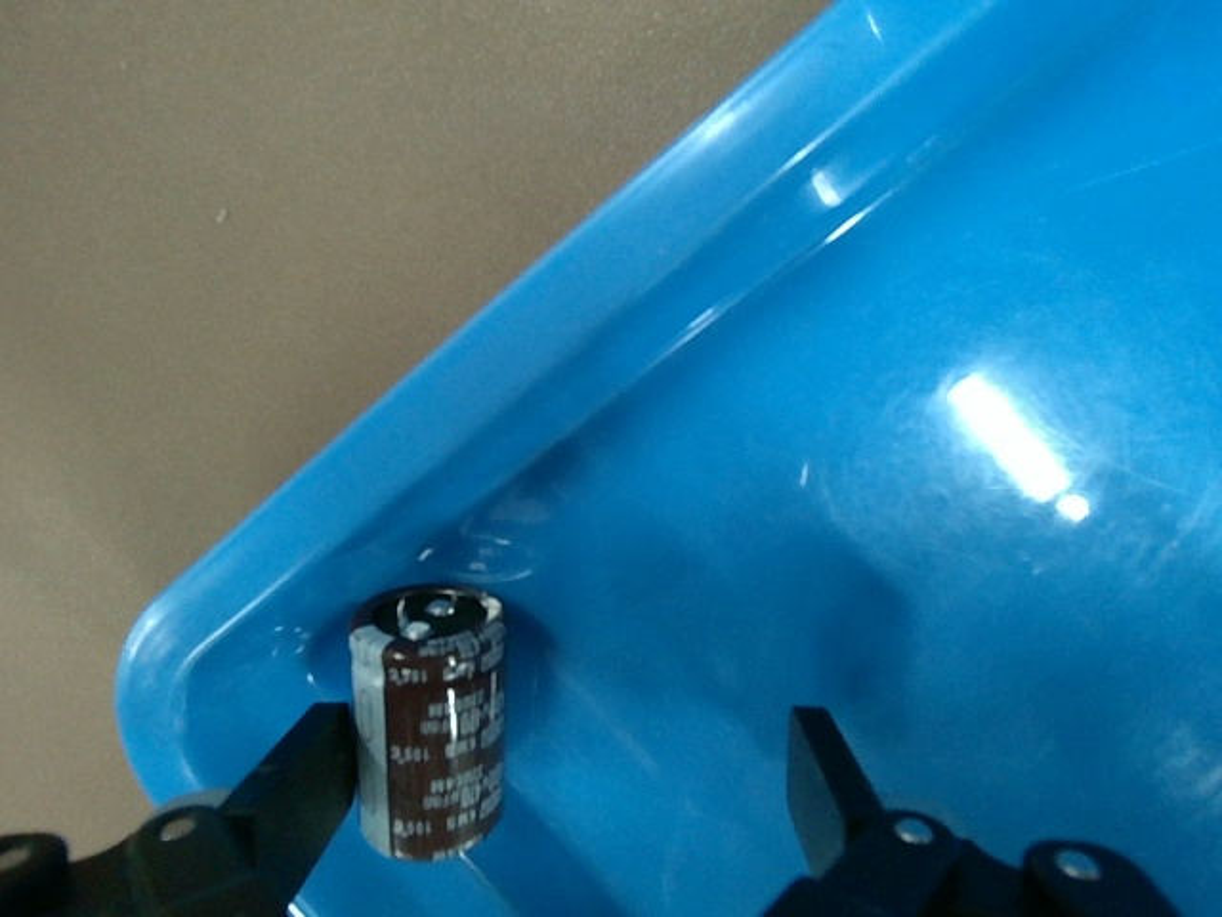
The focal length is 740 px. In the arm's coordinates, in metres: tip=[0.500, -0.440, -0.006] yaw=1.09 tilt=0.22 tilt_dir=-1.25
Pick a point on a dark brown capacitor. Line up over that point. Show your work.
Dark brown capacitor: at (436, 738)
Spot straight below the gripper: (570, 746)
Offset right in the picture ≈ -0.019 m
Offset up in the picture ≈ 0.019 m
Picture right, in the arm's axes = (cos(yaw), sin(yaw)) = (cos(1.09), sin(1.09)) = (0.462, 0.887)
Picture up, in the arm's axes = (-sin(yaw), cos(yaw)) = (-0.887, 0.462)
Move = offset right × picture right + offset up × picture up = -0.019 × (0.462, 0.887) + 0.019 × (-0.887, 0.462) = (-0.026, -0.008) m
Target = tip + move = (0.500, -0.440) + (-0.026, -0.008) = (0.474, -0.448) m
Length of the move = √((-0.026)² + (-0.008)²) = 0.027 m
Already lined up (within 0.02 m)? 0.027 ≥ 0.02, so no
